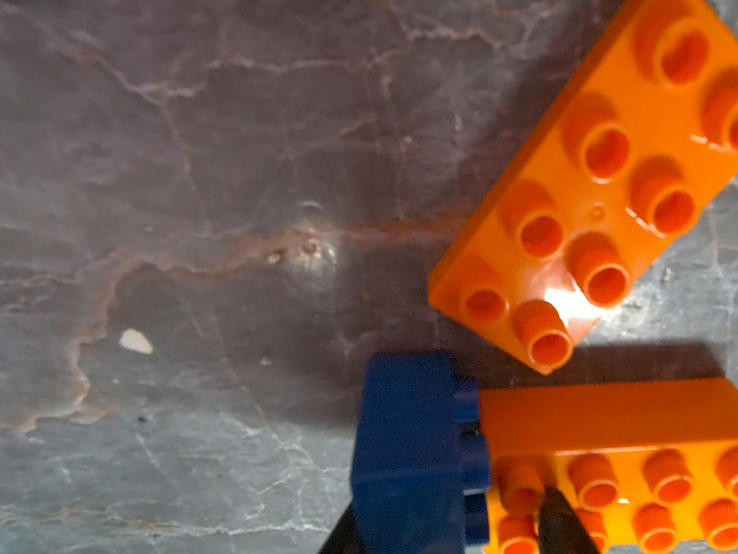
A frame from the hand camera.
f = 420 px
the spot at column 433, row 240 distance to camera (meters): 0.09
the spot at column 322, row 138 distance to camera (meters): 0.08
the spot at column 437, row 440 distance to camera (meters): 0.08
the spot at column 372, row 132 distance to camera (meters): 0.08
